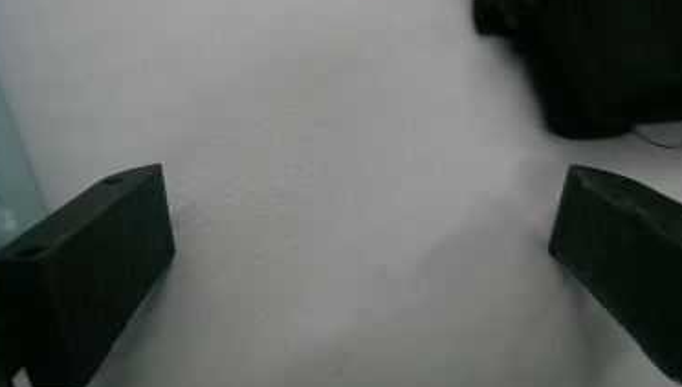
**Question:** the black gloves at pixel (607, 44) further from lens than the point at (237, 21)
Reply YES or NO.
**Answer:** NO

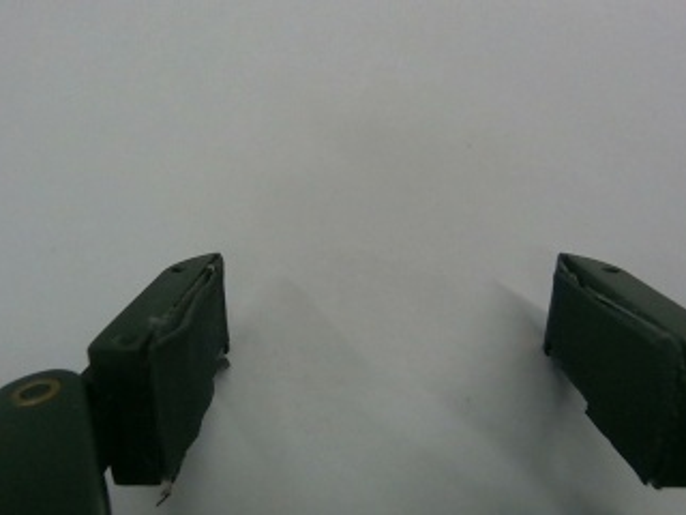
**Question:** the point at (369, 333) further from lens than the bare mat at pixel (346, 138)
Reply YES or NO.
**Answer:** NO

